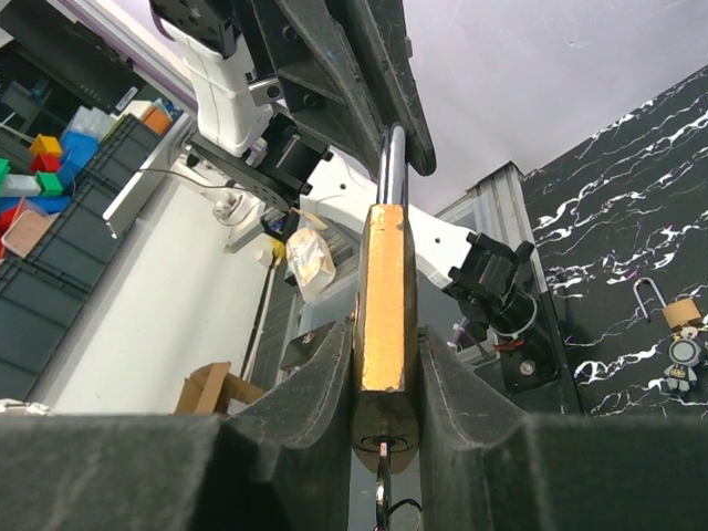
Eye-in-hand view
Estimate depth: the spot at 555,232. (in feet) Approximately 2 ft.
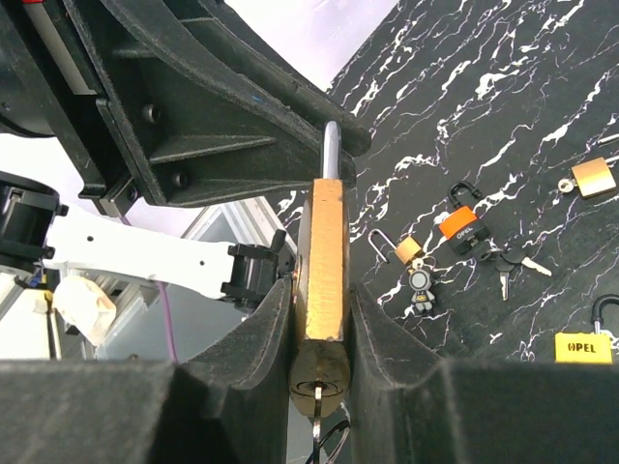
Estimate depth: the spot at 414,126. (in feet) Approximately 2 ft.
